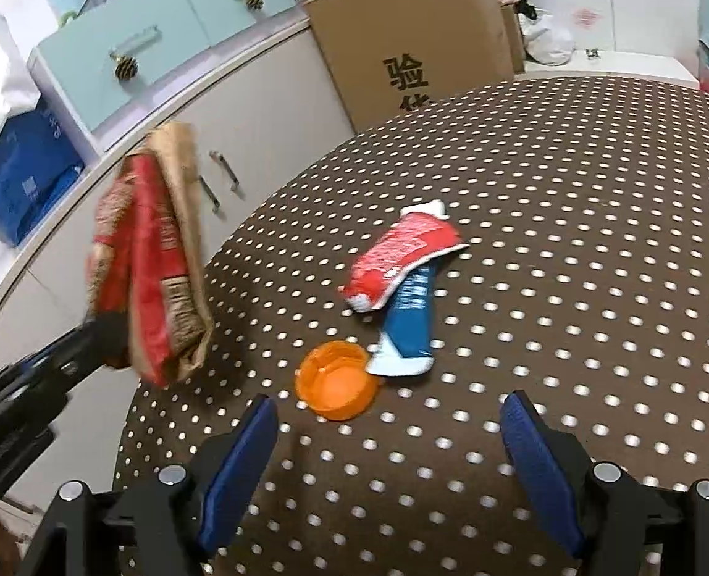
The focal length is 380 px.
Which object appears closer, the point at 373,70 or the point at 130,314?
the point at 130,314

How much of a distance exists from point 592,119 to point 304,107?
85.5 cm

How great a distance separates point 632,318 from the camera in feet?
0.399

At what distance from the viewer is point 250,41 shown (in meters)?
0.850

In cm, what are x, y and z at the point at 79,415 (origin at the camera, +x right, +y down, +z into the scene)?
(-48.5, 21.2, 51.3)

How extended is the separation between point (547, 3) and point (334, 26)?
895 millimetres

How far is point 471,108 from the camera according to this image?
0.280m

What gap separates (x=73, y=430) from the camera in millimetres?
499

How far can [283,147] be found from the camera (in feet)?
2.945

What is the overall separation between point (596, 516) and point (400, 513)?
2.78 inches

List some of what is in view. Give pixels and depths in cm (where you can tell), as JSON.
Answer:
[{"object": "orange cap", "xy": [336, 379], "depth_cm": 15.0}, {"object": "dotted brown tablecloth", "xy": [636, 351], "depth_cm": 11.2}, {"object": "blue bag", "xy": [18, 184]}]

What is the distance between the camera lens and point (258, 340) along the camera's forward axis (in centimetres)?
18.9

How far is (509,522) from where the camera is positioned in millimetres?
95

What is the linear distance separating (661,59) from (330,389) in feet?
5.474

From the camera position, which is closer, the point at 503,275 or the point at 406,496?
the point at 406,496

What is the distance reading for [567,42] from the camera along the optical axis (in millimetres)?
1004

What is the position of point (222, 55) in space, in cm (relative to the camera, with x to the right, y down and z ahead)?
(-34.5, -58.3, 79.3)

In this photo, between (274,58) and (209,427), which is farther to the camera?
(274,58)
